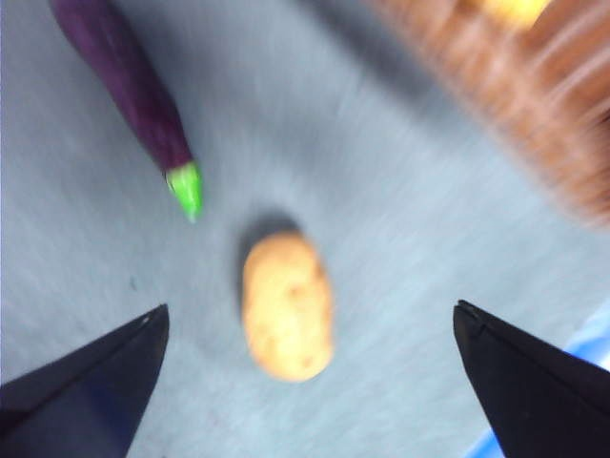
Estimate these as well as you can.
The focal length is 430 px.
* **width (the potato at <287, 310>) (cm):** 5
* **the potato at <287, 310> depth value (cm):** 25
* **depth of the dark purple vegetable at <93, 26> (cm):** 26
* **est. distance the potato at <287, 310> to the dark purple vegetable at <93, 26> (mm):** 208
